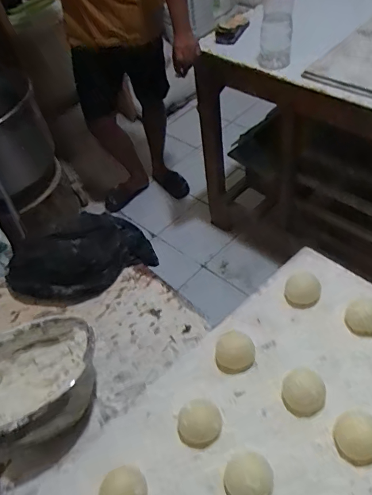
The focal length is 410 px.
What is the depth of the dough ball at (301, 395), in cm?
49.0
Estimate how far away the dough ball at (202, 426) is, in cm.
48.1
